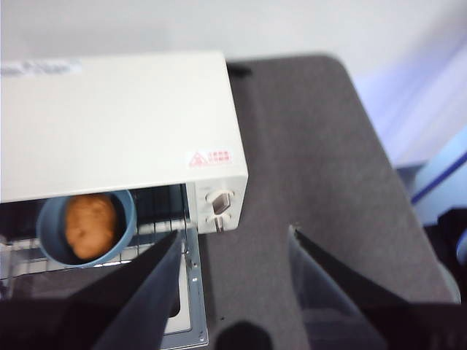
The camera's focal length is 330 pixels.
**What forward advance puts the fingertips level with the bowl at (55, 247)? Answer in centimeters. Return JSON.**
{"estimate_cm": 22.7}

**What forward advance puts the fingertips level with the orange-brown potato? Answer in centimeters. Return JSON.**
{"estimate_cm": 23.5}

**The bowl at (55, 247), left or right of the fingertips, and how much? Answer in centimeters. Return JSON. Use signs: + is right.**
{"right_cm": -22.2}

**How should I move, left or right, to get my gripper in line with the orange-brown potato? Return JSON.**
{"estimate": "left"}

